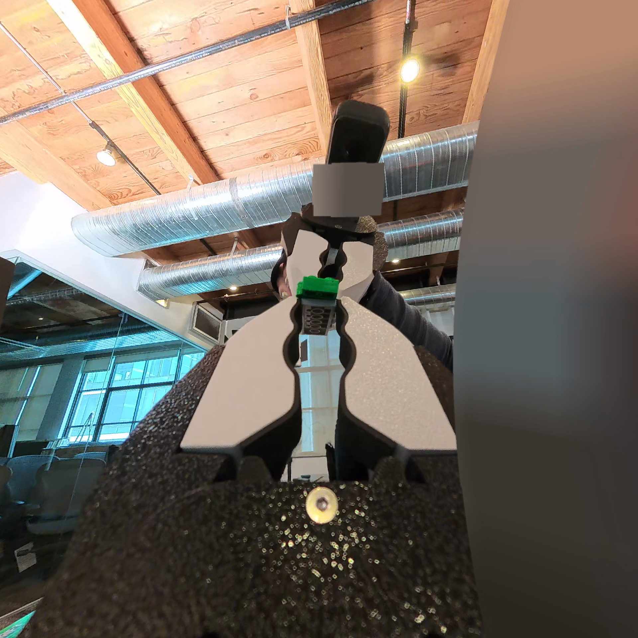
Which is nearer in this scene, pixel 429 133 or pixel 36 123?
pixel 429 133

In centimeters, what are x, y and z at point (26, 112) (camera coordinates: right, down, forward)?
(-190.8, -134.7, 174.6)

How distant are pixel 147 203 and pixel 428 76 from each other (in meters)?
2.52

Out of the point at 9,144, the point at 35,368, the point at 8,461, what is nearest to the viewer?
the point at 9,144

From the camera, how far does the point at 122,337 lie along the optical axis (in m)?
4.32

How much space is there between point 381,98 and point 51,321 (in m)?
5.55

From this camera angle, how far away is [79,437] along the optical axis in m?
4.44

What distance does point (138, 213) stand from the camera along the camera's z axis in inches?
93.57

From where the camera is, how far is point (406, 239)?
2.68m

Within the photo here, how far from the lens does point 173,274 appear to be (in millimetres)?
3112

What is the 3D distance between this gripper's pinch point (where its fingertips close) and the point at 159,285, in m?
3.58

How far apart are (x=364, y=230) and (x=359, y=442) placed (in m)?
0.20

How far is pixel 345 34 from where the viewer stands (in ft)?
5.90

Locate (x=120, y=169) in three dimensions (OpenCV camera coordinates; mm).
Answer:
(-1922, -1446, 2592)

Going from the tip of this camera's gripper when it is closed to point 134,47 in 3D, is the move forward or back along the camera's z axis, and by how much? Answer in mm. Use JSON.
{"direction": "forward", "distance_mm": 1672}

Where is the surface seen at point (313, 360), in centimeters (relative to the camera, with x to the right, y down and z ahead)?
(-9.7, 72.4, 472.5)

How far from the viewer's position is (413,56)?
1.94m

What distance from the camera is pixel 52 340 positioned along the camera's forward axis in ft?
14.52

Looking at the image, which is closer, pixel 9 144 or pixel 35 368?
pixel 9 144

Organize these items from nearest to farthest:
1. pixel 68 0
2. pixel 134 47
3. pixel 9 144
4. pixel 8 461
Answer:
pixel 68 0
pixel 134 47
pixel 9 144
pixel 8 461

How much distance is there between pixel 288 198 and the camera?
225.3 cm

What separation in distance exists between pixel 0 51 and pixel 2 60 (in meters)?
0.07

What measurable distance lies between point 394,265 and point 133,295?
340.0 centimetres

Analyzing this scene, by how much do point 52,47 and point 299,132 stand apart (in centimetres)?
172.1

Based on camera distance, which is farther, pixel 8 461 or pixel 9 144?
pixel 8 461

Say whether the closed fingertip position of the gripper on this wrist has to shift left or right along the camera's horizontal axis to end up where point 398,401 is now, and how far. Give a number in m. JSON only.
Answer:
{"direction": "right", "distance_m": 0.022}

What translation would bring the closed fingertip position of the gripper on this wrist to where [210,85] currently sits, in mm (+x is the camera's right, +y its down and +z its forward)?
(-820, -1757, 1879)
